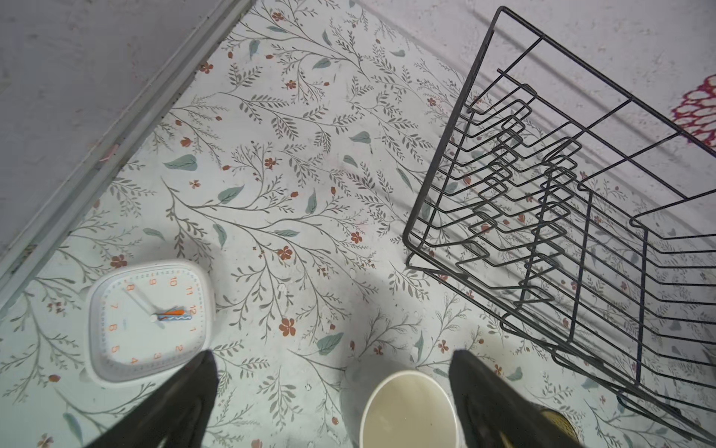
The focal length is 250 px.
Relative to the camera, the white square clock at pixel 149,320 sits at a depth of 8 inches.
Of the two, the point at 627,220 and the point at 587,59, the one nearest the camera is the point at 587,59.
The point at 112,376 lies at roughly 8 inches from the camera.
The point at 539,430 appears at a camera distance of 2 inches.
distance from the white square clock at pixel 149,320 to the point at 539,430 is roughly 10 inches
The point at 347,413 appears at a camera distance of 10 inches.
